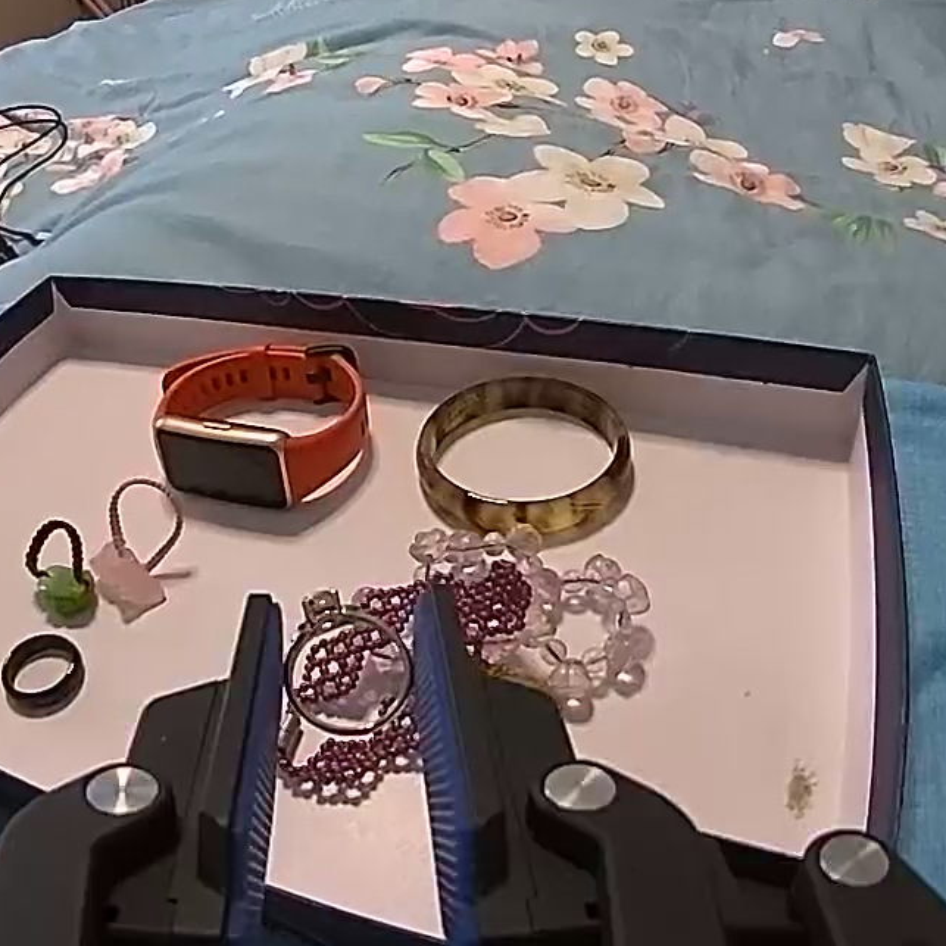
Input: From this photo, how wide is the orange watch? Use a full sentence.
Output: The orange watch is approximately 6.4 centimetres in width.
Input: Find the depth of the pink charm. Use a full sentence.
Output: Seen from the camera, the pink charm lies at a depth of 23.8 centimetres.
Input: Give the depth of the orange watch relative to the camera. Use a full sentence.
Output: Along the camera's viewing axis, the orange watch is 24.9 centimetres out.
